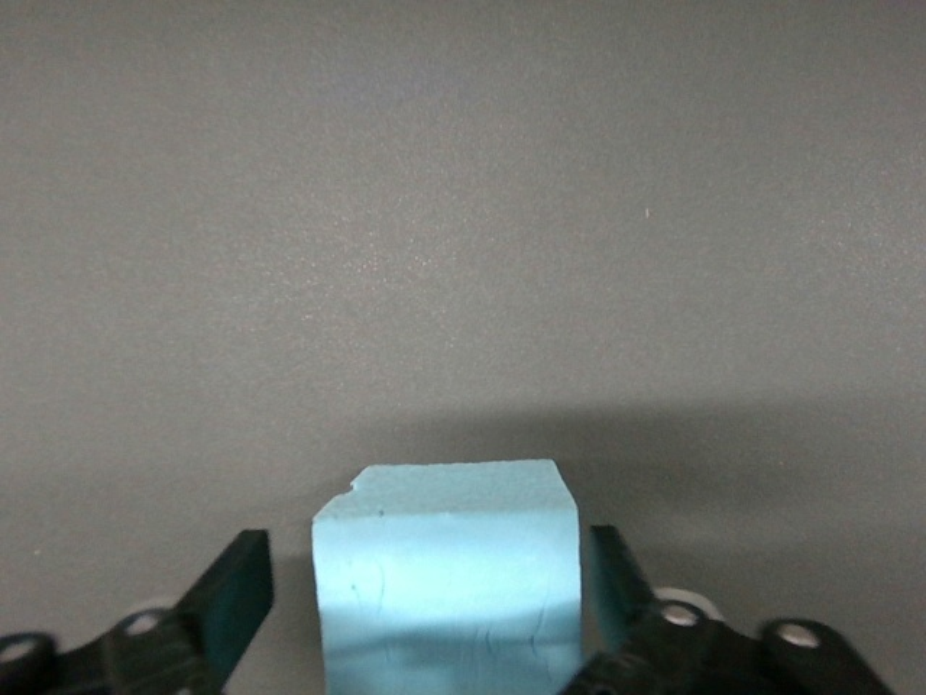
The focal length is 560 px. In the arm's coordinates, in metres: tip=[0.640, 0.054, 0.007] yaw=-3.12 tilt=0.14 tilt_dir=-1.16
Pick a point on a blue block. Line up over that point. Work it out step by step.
Blue block: pixel (446, 572)
Where the gripper would land: (432, 565)
Offset right in the image: about 0.008 m
Offset up in the image: about 0.015 m
Image right, in the arm's axes = (cos(yaw), sin(yaw)) = (cos(-3.12), sin(-3.12)) = (-1.000, -0.022)
Image up, in the arm's axes = (-sin(yaw), cos(yaw)) = (0.022, -1.000)
Move = offset right * image right + offset up * image up = 0.008 * (-1.000, -0.022) + 0.015 * (0.022, -1.000) = (-0.008, -0.015) m
Goal = tip + move = (0.640, 0.054) + (-0.008, -0.015) = (0.632, 0.039) m
Length of the move = sqrt((-0.008)^2 + (-0.015)^2) = 0.017 m
Lined up before moving (within 0.02 m)? 0.017 < 0.02, so yes
